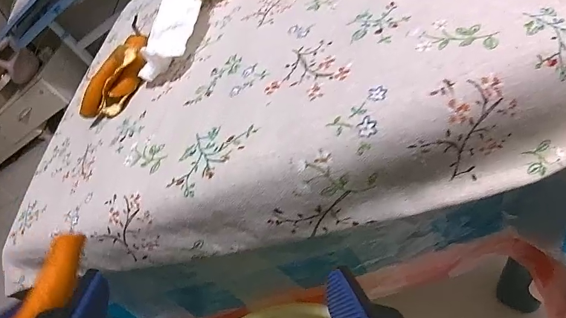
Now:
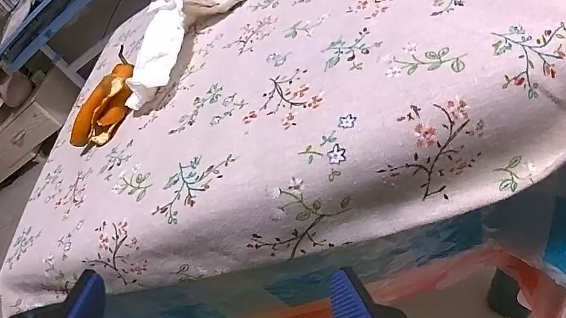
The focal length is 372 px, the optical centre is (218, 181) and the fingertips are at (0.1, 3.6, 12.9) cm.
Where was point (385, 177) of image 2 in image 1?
[416, 153]
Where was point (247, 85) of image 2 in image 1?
[268, 56]
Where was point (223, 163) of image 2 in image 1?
[244, 134]
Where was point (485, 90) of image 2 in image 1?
[519, 69]
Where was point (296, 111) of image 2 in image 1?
[322, 82]
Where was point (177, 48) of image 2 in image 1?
[193, 19]
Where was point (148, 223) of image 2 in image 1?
[162, 196]
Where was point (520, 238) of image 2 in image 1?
[538, 227]
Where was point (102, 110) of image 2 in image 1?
[114, 80]
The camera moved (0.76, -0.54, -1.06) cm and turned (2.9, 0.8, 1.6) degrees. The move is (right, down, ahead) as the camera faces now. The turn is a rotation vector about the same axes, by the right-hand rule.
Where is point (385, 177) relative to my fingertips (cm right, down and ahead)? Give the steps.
Same point in image 1: (416, 153)
Lens distortion: too large to triangulate
Estimated depth: about 15.8 cm
Right of the camera: about 7.7 cm
Down from the camera: about -0.2 cm
Offset = (right, down, depth) - fingertips = (7.7, -0.2, 15.8) - (0.1, 3.6, 12.9) = (7.6, -3.8, 2.9) cm
Is that point where the fingertips would close? no
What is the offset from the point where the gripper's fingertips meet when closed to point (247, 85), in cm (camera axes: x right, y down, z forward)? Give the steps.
Same point in image 1: (268, 56)
Lens distortion: too large to triangulate
Estimated depth: about 24.9 cm
Right of the camera: about 2.0 cm
Down from the camera: about -6.6 cm
Offset = (right, down, depth) - fingertips = (2.0, -6.6, 24.9) - (0.1, 3.6, 12.9) = (1.9, -10.2, 12.0) cm
Is that point where the fingertips would close? no
